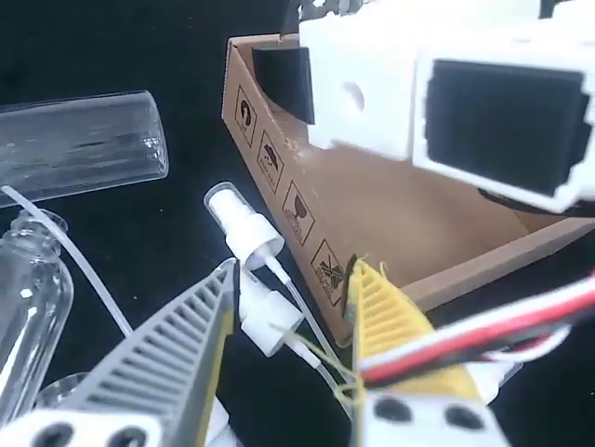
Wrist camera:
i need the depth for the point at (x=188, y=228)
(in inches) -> 8.6 in
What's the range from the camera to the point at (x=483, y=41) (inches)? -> 3.9 in
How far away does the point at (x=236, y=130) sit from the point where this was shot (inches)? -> 9.5 in
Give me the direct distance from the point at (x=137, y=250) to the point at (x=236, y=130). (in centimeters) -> 8.6 cm
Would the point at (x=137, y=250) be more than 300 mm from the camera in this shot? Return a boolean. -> False
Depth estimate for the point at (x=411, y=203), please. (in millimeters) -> 257 mm
